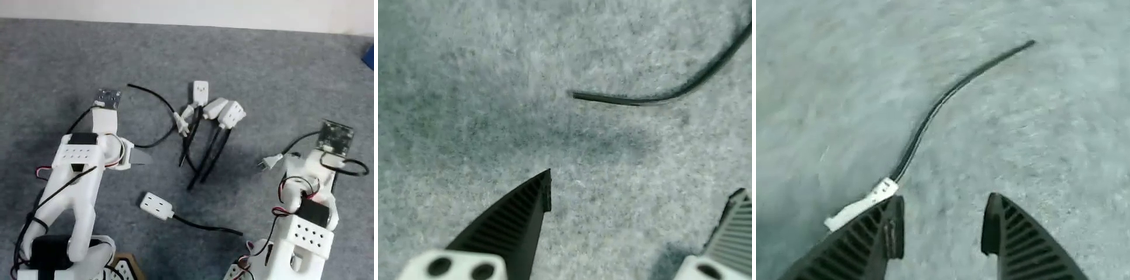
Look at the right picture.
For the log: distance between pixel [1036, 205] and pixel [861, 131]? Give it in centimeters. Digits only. 10.5
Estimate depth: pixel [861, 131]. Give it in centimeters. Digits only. 22.6
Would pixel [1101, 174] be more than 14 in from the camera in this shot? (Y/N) N.
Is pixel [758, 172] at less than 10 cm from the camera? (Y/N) N.
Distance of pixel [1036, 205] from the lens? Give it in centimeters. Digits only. 21.2
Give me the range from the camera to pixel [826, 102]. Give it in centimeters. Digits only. 23.3
